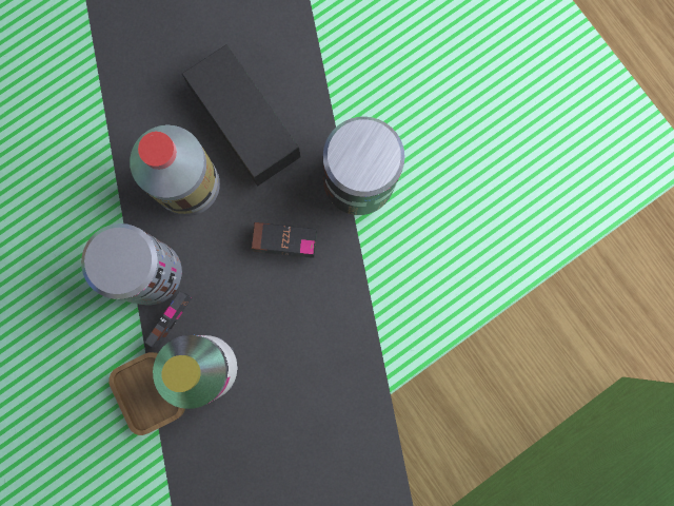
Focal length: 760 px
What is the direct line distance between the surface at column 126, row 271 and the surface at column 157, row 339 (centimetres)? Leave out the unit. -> 10.9
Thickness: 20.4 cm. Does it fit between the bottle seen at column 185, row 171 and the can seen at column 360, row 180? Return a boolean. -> False
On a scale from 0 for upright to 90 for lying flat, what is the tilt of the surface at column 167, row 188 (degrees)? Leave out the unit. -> 35
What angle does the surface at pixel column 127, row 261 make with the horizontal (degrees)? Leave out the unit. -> 0
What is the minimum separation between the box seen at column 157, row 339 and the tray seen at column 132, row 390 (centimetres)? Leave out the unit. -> 0.6
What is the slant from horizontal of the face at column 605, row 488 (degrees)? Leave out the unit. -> 90
